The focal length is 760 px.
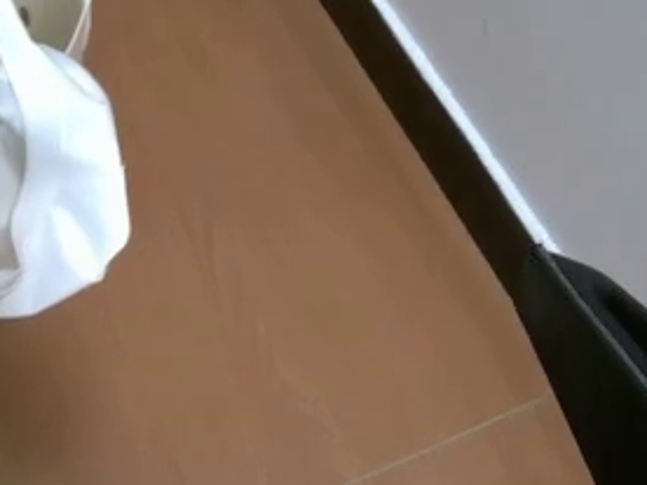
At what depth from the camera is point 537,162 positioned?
856mm

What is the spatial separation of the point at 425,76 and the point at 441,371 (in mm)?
359

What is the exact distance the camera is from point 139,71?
1.003 metres

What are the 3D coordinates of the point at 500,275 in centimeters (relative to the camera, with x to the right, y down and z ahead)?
(19.7, 4.0, 92.5)

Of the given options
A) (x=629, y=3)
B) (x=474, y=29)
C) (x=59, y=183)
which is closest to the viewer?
(x=59, y=183)

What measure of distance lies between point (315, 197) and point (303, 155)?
60 mm

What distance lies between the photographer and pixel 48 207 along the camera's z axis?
49.1 cm

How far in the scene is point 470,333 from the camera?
887mm

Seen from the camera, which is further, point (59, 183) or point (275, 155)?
point (275, 155)

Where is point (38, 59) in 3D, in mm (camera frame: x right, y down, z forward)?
(-177, -114, 464)

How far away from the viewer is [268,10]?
3.584 ft

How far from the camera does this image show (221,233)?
894 millimetres

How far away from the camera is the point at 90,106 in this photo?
0.478 metres

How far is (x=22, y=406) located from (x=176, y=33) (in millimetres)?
558

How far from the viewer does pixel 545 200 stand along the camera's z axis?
2.828 feet

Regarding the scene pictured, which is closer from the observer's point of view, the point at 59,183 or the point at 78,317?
the point at 59,183

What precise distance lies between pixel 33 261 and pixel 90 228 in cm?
4.4

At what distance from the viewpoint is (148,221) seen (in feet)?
2.881

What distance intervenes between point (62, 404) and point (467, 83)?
568 mm

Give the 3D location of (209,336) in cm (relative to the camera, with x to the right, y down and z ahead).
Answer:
(-12.5, 10.2, 82.3)

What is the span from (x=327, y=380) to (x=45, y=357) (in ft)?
0.989

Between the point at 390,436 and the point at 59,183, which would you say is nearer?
the point at 59,183

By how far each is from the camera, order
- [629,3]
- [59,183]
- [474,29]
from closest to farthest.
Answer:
[59,183] → [629,3] → [474,29]
